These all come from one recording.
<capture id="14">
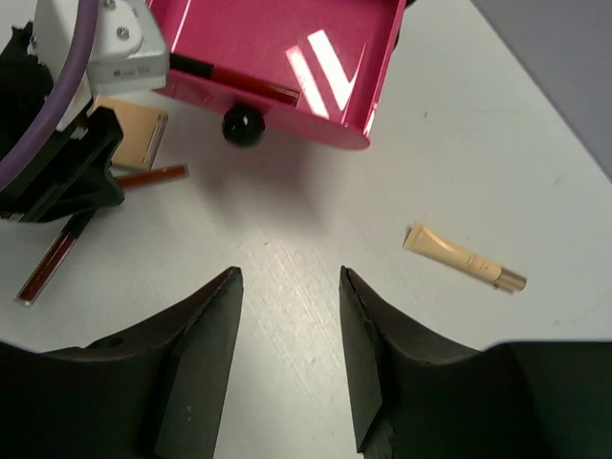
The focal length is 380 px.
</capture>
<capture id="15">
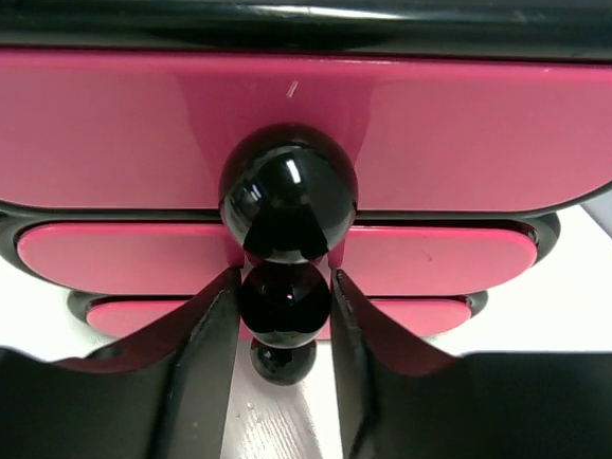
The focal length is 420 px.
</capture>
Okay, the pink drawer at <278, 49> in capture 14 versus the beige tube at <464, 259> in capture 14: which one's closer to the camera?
The pink drawer, it seems.
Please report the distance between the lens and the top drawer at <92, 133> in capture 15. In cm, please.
The depth is 9.6 centimeters.
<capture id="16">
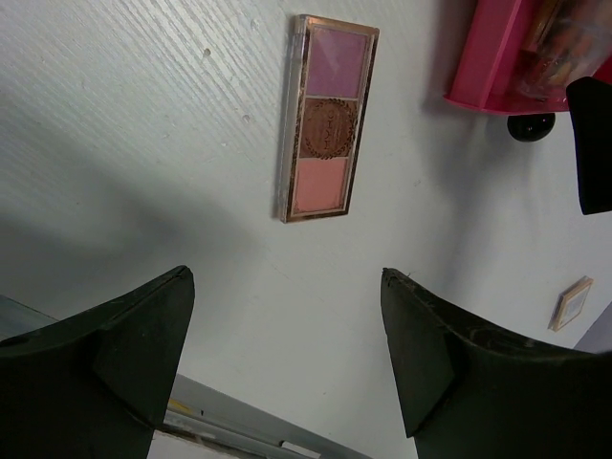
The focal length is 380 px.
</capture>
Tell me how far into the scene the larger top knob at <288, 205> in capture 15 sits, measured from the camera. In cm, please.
It's roughly 9.6 centimeters from the lens.
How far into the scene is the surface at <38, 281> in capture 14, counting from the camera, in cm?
Roughly 31.4 centimeters.
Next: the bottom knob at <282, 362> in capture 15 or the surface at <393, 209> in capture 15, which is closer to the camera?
The surface at <393, 209> in capture 15 is closer.
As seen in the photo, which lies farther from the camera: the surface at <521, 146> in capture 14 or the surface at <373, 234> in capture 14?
The surface at <521, 146> in capture 14 is the farther one.
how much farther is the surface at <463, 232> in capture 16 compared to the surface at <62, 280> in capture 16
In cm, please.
Looks like 16.0 centimeters.
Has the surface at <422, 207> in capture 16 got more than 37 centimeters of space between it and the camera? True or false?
False.
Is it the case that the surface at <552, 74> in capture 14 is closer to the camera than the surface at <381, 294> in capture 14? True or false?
False.
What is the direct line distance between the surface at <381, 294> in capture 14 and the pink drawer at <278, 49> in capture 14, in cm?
I get 23.4 centimeters.
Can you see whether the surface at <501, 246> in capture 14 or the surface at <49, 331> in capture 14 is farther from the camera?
The surface at <501, 246> in capture 14 is the farther one.
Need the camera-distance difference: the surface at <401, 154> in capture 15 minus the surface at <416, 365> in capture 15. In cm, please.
Approximately 3.6 centimeters.
